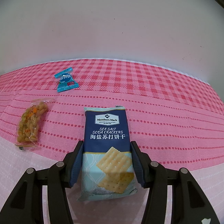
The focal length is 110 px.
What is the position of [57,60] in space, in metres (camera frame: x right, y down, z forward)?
(-0.194, -0.188, 0.314)

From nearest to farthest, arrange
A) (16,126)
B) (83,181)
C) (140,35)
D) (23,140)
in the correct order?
(83,181) → (23,140) → (16,126) → (140,35)

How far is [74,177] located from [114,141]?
0.183ft

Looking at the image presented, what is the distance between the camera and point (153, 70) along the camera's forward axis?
27.3cm

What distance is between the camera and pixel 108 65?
27.1cm

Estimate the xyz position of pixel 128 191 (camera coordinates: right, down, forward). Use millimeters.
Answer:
(17, 74, 78)

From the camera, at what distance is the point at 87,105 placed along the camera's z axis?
0.558 ft

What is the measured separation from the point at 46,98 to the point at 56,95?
0.080 ft

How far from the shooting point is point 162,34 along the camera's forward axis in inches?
8.94

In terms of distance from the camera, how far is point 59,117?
0.150 m

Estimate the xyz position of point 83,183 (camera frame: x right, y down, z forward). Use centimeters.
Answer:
(-2.6, 6.7, 8.1)

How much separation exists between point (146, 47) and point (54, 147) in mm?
338

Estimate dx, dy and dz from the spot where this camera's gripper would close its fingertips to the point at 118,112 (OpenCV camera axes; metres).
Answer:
(0.014, -0.041, 0.010)

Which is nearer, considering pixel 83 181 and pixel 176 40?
pixel 83 181

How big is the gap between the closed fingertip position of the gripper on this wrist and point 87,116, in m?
0.044

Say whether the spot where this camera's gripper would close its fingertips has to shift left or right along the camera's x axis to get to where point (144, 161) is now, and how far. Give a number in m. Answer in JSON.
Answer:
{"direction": "right", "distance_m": 0.033}

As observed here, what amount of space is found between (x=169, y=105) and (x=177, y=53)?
0.736ft

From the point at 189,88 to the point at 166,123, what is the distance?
17.6 cm

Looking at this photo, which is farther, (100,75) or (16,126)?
(100,75)

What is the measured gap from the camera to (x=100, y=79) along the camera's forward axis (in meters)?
0.222

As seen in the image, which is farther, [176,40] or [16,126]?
[176,40]

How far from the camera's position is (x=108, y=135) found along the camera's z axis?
0.115 meters

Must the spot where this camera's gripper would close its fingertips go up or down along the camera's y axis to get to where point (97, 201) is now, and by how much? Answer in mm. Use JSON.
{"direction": "down", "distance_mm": 51}

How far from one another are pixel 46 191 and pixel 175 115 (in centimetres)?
22.4

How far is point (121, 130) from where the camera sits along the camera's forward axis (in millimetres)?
120

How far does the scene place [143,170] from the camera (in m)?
0.070

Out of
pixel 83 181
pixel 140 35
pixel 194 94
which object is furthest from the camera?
pixel 140 35
